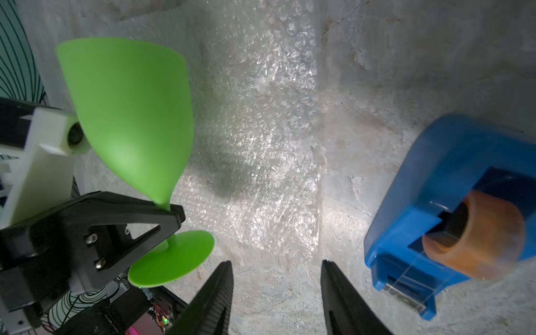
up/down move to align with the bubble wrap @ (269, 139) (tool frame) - 26 mm up
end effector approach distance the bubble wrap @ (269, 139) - 117 mm
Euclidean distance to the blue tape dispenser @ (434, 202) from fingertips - 91 mm
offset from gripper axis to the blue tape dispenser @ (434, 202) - 85 mm to the right, then 28 mm up
